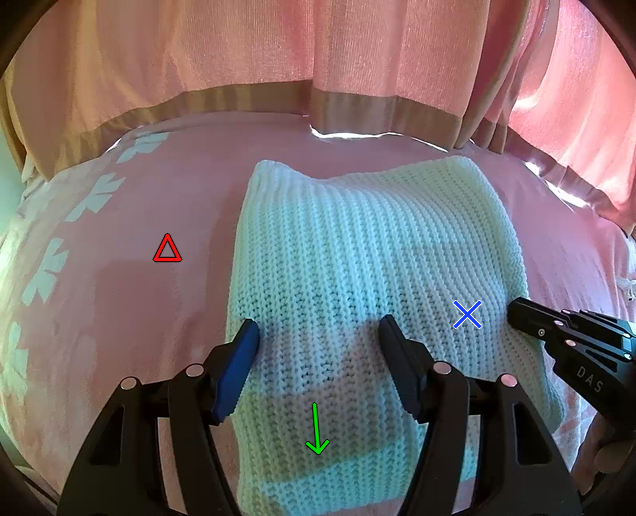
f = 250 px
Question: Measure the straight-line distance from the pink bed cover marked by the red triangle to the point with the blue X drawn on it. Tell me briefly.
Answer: Just about 10.7 inches.

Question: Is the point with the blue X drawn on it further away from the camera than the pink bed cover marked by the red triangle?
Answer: No

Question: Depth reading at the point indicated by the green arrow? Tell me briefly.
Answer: Approximately 3.6 inches.

